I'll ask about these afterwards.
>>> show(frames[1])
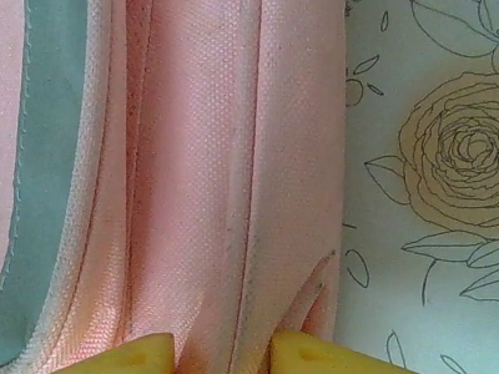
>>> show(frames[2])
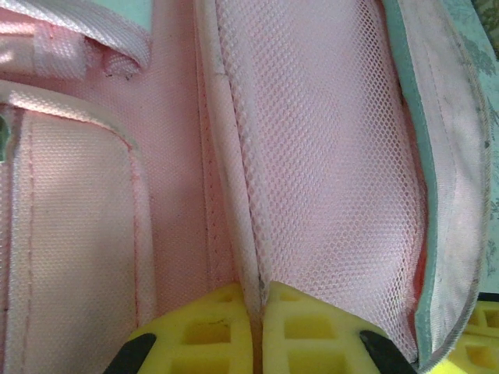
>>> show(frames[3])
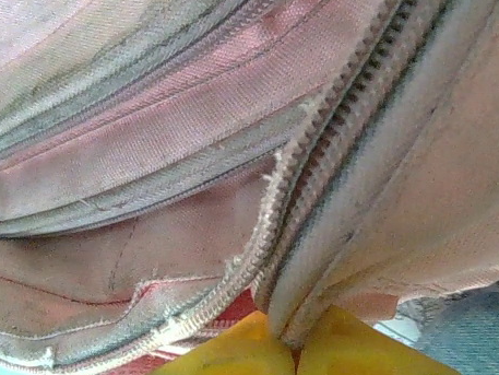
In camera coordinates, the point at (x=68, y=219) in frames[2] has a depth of 8.6 cm.
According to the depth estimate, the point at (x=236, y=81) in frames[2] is 8.2 cm from the camera.
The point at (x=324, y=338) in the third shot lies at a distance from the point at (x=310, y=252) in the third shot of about 1.6 cm.
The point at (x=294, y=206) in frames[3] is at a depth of 7.8 cm.
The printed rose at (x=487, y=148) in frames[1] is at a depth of 12.3 cm.
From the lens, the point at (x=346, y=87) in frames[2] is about 11.2 cm away.
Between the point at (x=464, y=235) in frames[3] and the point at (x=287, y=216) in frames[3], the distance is 4.6 cm.
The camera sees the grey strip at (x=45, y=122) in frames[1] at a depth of 10.2 cm.
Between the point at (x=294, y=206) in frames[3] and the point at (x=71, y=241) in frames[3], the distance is 9.4 cm.
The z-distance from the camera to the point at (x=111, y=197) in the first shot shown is 10.0 cm.
